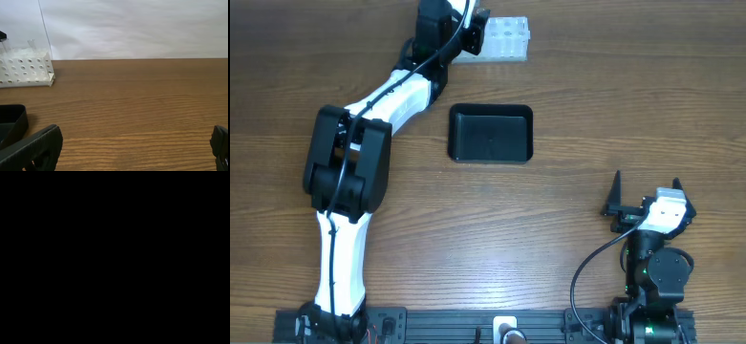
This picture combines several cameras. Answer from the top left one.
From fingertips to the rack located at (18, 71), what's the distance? About 43.7 centimetres from the rack located at (18, 71).
